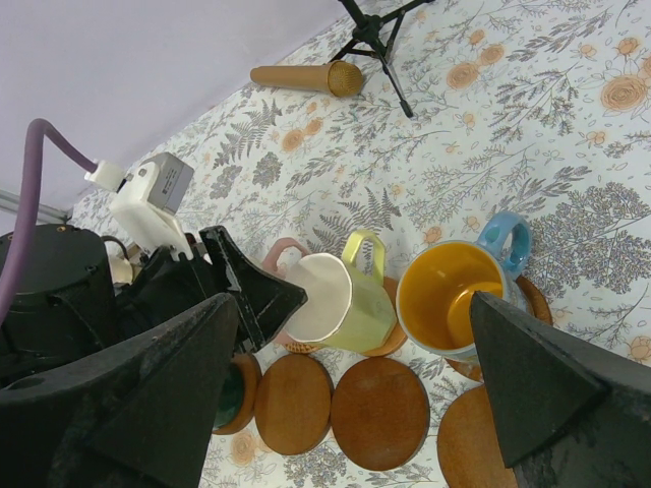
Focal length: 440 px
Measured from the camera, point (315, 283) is 412 millimetres away.
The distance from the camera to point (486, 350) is 132 millimetres.
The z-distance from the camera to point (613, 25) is 441 millimetres.
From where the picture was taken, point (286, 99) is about 712 millimetres away.
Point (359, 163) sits 579 millimetres from the camera.
